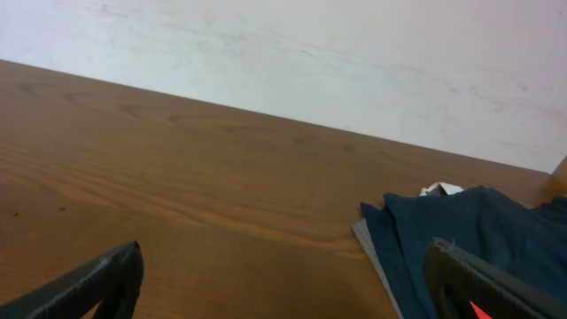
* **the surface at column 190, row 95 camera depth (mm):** 610
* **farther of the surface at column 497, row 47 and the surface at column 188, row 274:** surface at column 497, row 47
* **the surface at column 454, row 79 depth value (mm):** 533
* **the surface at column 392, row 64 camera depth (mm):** 533
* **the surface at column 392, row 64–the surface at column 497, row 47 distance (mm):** 177
